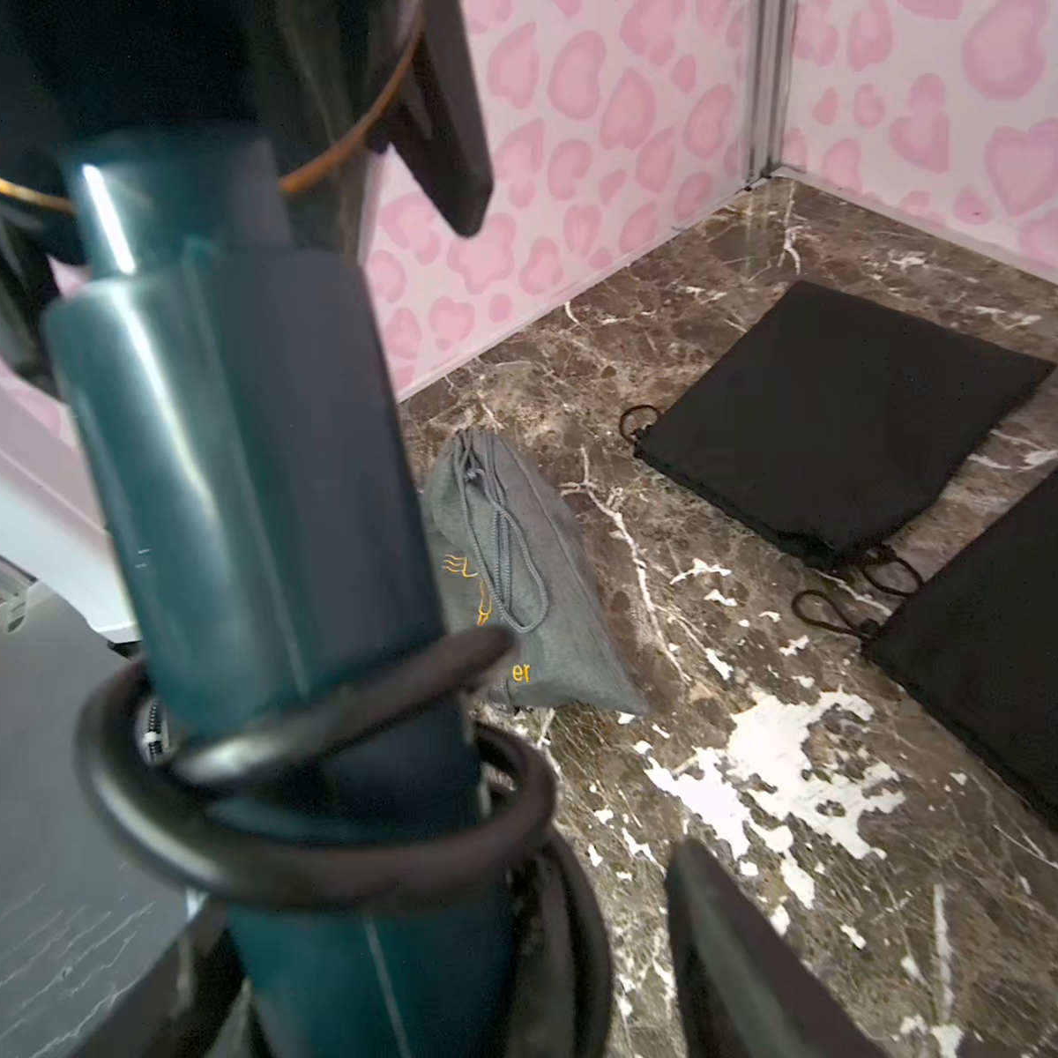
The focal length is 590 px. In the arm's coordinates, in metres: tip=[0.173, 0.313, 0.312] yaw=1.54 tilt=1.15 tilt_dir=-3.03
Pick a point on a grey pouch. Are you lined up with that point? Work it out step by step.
Grey pouch: pixel (512, 575)
Spot straight below the gripper: (640, 983)
Gap right in the image ≈ -0.044 m
Gap up in the image ≈ 0.201 m
Image right, in the arm's axes = (cos(yaw), sin(yaw)) = (cos(1.54), sin(1.54)) = (0.031, 1.000)
Image up, in the arm's axes = (-sin(yaw), cos(yaw)) = (-1.000, 0.031)
Move = gap right * image right + gap up * image up = -0.044 * (0.031, 1.000) + 0.201 * (-1.000, 0.031) = (-0.202, -0.038) m
Target = tip + move = (0.173, 0.313) + (-0.202, -0.038) = (-0.029, 0.275) m
Length of the move = sqrt((-0.202)^2 + (-0.038)^2) = 0.206 m
Lined up (within 0.02 m)? 0.206 >= 0.02, so no
